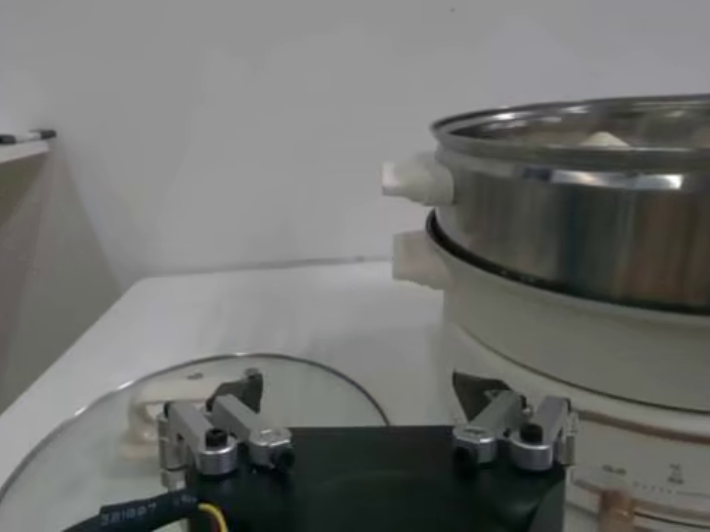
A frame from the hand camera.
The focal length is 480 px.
Along the viewing direction, how far away is pixel <331, 96> (cm)? Leave out the unit. -> 61.9
How far is it from pixel <308, 48> over to pixel <38, 440> (cm)? Leave out the unit. -> 51.4
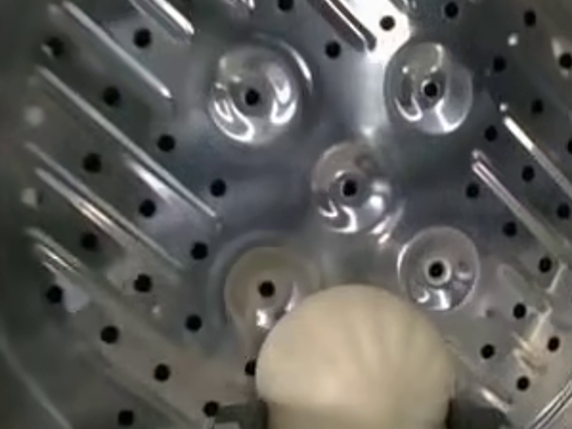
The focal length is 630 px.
Along the viewing direction, how far away is pixel <406, 159> (cm)? Leave out the unit. -> 25.3
How far is it from pixel <154, 213> over to pixel <123, 136> (cm)? Leave out the unit. -> 3.0
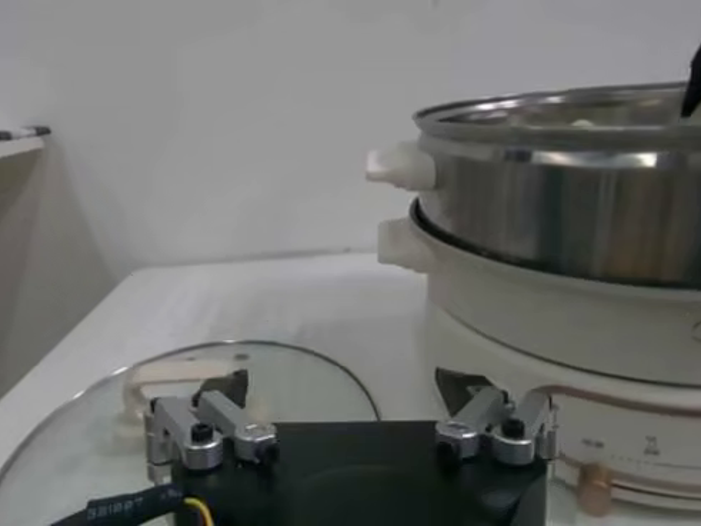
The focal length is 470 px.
Along the viewing direction, how far away is pixel <397, 192> (cm)? Leave out the unit. -> 68.0
How far is it from pixel <397, 192> over to pixel <69, 166> (cm)? Leave out the unit. -> 47.3
